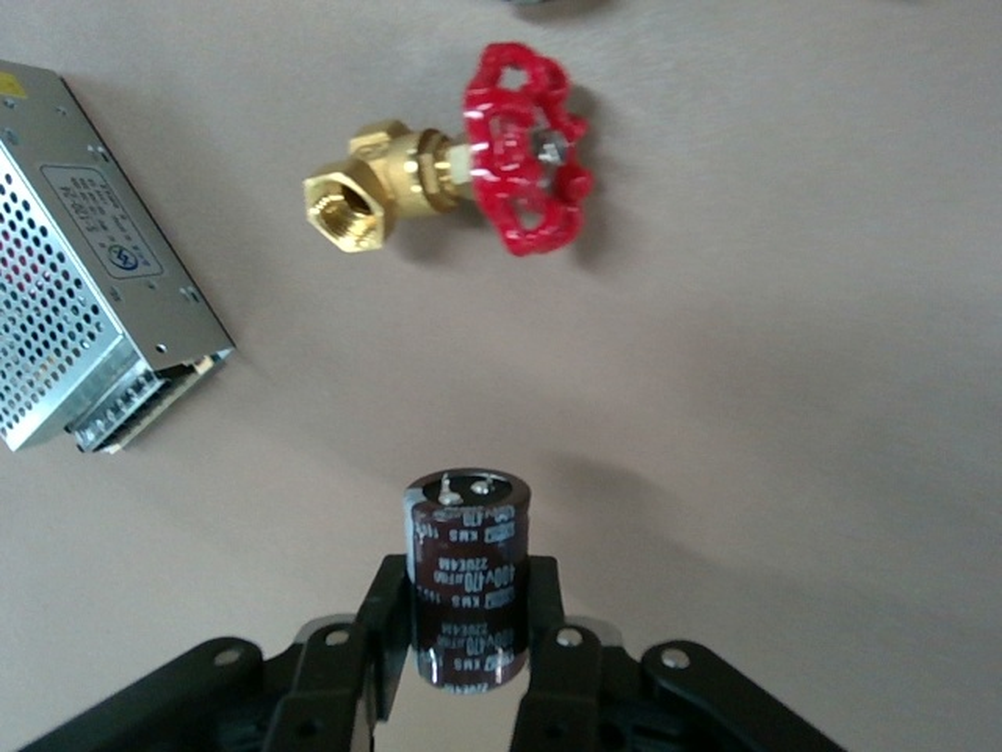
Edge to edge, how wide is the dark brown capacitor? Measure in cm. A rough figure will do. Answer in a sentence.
A gripper closing on the dark brown capacitor needs an opening of about 3 cm.
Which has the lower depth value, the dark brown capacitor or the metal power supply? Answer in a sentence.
In this photo, of the dark brown capacitor and the metal power supply, the one closer to the camera is the dark brown capacitor.
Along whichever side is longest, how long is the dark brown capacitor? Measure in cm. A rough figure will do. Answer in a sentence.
Lengthwise, the dark brown capacitor comes in at around 5 cm.
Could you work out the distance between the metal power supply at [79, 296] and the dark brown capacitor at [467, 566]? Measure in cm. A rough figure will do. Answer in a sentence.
The real-world distance between the metal power supply and the dark brown capacitor is approximately 17 cm.
